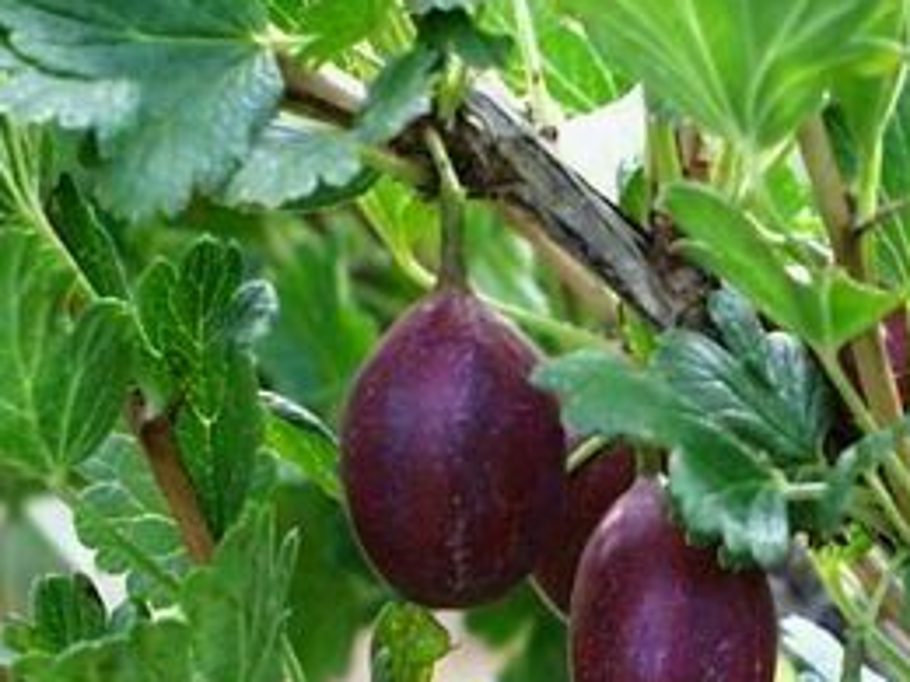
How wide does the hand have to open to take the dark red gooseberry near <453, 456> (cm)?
1.7 cm
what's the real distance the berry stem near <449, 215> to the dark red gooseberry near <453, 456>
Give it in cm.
1.9 cm
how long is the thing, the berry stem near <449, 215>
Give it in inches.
0.5 in
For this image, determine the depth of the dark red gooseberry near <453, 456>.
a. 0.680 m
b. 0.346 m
b. 0.346 m
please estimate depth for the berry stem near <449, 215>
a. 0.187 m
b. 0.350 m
b. 0.350 m
